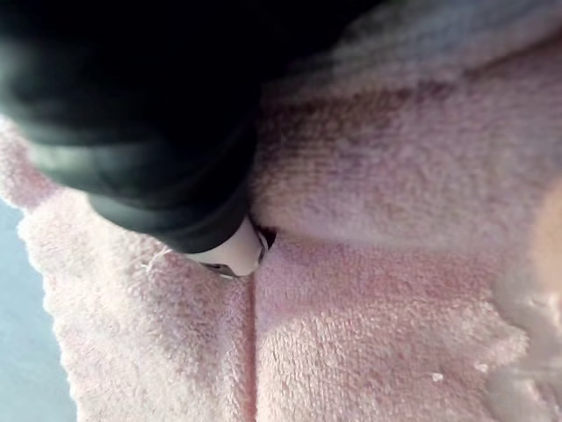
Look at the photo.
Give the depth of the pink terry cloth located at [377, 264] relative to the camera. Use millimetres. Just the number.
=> 103
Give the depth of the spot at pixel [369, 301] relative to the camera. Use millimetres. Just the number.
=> 100
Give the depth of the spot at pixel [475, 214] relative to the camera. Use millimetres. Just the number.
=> 92
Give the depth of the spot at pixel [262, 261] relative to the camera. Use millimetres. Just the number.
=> 101
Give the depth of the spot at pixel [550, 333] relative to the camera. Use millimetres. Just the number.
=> 102
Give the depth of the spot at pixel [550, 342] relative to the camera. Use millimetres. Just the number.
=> 102
